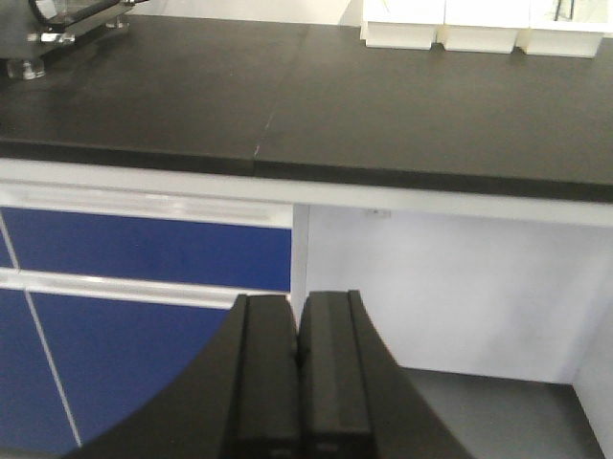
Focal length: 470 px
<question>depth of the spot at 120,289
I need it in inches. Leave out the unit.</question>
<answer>26.7</answer>
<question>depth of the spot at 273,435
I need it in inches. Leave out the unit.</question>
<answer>2.9</answer>
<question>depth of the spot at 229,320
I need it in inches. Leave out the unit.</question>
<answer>4.0</answer>
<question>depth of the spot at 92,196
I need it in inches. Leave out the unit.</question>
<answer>23.6</answer>
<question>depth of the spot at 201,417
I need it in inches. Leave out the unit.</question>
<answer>2.8</answer>
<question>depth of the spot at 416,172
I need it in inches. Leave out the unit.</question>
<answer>20.2</answer>
